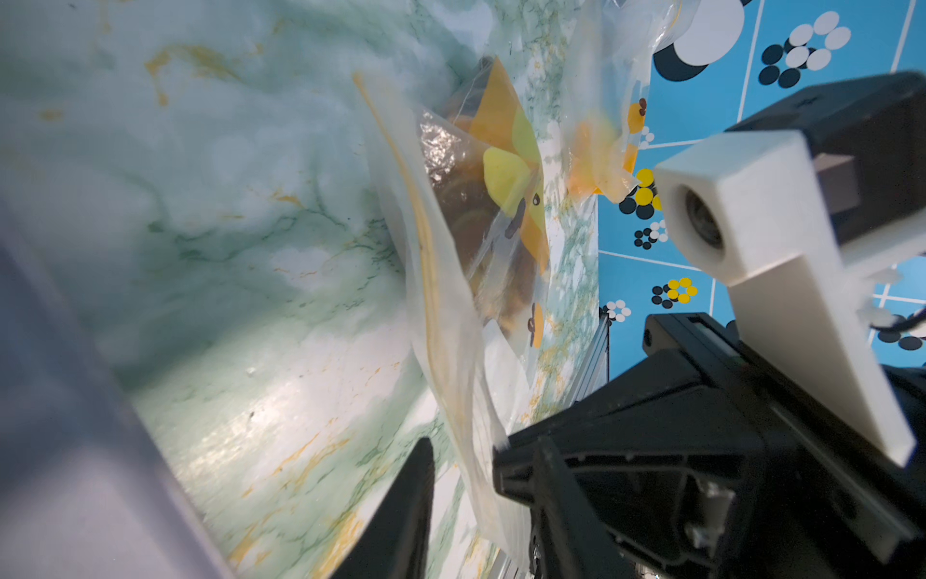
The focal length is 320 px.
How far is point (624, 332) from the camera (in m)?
0.659
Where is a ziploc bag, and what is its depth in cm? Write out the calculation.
Position in the image: (622, 29)
Edges: (563, 75), (647, 103)
Span in pixels = √((647 − 563)² + (103 − 75)²) = 89 px
Physical span ≈ 9.2 cm
Depth = focal length × physical span / span in pixels = 320 × 9.2 / 89 = 33.1 cm
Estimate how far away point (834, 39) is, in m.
0.389
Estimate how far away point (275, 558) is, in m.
0.123
